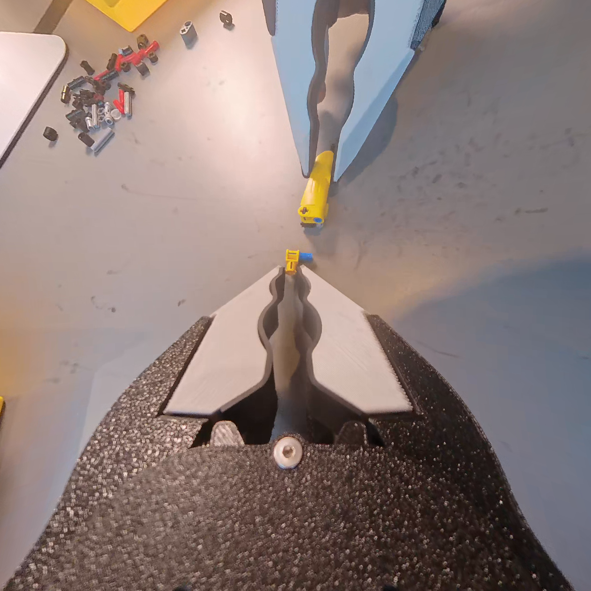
Taking depth into account, the spot at pixel (285, 176) and the blue pin at (307, 257) are 6 centimetres apart.
The estimated depth of the blue pin at (307, 257) from the camera is 15 centimetres.
Checking the white board at (25, 80) against the spot at pixel (453, 115), the one with less depth is the spot at pixel (453, 115).
The distance between the lens and the spot at pixel (300, 242) is 16 centimetres.
